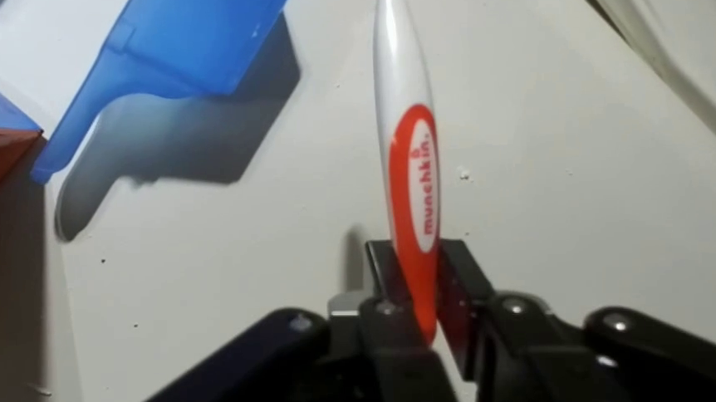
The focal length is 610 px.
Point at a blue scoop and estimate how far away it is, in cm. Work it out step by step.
Pixel: (203, 8)
Edges: (116, 21), (232, 90)
Span in pixels = √((232 - 116)² + (90 - 21)²) = 135 px
Actual span ≈ 4.6 cm
Depth = focal length · actual span / span in pixels = 610 · 4.6 / 135 = 20.8 cm
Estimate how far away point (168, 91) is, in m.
0.226
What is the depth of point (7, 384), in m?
0.260
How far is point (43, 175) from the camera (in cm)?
22.6
